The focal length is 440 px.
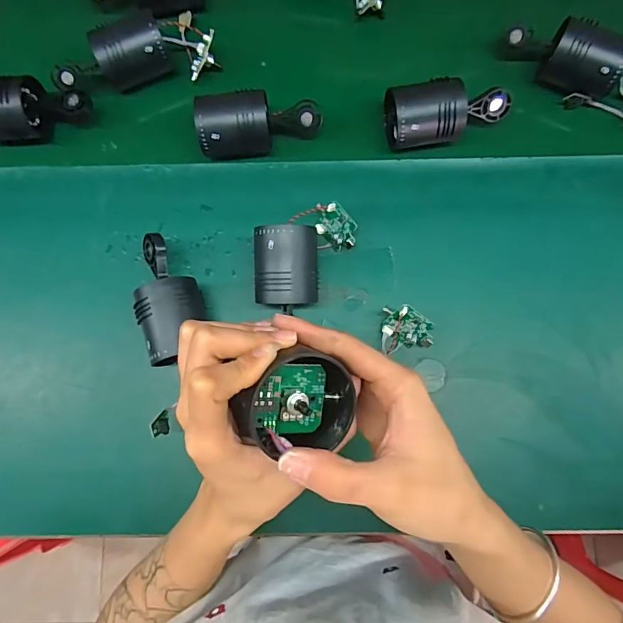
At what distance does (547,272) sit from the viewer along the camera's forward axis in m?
0.427

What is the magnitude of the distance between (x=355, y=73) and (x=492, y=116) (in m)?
0.154

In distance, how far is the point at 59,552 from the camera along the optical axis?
3.863ft

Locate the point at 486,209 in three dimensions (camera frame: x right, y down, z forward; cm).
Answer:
(17.2, -10.1, 43.5)

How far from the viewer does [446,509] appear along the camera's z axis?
213 millimetres

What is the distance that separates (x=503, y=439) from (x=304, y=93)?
1.310ft

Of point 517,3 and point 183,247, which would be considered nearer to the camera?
point 183,247

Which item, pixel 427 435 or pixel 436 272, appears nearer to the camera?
pixel 427 435

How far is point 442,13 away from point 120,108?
0.376m

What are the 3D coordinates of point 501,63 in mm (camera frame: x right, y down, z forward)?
(199, -260, 463)

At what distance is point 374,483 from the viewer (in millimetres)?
199

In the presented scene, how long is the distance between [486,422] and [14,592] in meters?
1.313

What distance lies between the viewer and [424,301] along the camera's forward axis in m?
0.418

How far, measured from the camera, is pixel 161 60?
1.452ft

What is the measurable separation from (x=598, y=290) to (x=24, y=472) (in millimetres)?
559

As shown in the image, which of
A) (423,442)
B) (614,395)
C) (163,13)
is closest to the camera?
(423,442)

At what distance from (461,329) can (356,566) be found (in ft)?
0.728

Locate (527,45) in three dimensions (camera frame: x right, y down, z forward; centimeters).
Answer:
(22.0, -27.1, 45.0)

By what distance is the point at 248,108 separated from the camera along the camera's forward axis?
404 millimetres

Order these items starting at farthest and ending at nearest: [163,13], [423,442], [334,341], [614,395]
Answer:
[163,13], [614,395], [334,341], [423,442]

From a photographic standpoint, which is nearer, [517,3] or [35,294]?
[35,294]

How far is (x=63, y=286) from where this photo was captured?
1.377 ft

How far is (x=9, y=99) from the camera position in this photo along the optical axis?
405mm
